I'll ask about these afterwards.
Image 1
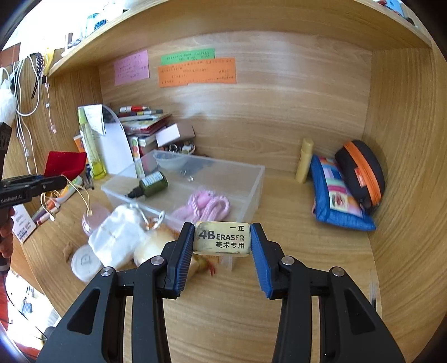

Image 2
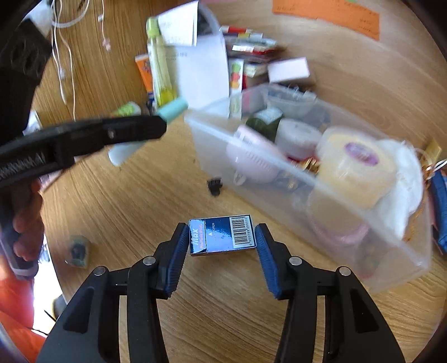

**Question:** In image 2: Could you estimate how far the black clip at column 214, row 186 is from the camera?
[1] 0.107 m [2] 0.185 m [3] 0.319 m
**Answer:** 2

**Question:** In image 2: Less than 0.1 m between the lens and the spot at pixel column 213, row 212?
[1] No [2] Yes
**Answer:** 1

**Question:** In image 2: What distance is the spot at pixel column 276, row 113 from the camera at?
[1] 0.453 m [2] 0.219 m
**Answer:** 2

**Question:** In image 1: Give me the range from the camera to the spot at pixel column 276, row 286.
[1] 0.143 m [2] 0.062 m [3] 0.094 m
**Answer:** 2

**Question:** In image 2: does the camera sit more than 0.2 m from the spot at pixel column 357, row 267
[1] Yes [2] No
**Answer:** 2

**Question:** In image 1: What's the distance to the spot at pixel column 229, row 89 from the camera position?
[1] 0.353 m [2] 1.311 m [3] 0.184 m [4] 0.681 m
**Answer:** 1

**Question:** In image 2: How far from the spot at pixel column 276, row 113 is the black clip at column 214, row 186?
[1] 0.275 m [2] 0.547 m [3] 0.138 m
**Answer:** 3

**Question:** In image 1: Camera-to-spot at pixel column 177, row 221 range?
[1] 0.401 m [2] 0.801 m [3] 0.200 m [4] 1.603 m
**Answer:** 3

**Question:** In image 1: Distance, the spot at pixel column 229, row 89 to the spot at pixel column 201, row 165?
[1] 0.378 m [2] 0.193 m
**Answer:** 2

